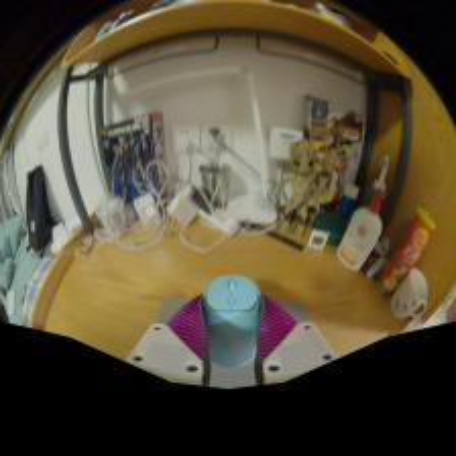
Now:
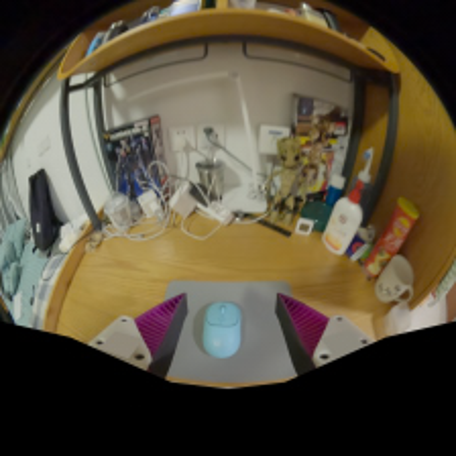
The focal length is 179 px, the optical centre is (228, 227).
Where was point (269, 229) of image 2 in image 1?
[279, 241]
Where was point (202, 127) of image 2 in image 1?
[208, 127]
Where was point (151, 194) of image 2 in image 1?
[149, 198]
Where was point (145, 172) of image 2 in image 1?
[143, 173]
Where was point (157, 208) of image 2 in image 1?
[154, 214]
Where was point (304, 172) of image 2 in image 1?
[316, 180]
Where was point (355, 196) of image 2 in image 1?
[374, 206]
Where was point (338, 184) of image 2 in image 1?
[352, 194]
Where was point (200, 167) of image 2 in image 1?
[204, 171]
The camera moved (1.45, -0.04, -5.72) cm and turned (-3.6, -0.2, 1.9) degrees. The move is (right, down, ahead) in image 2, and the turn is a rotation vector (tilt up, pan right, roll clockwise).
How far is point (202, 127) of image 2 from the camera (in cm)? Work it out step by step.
Match in image 1: (208, 127)
Lens distortion: too large to triangulate
Estimated depth ≈ 48.8 cm
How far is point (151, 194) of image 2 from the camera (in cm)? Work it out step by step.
Match in image 1: (149, 198)
Lens distortion: too large to triangulate
Estimated depth ≈ 53.8 cm
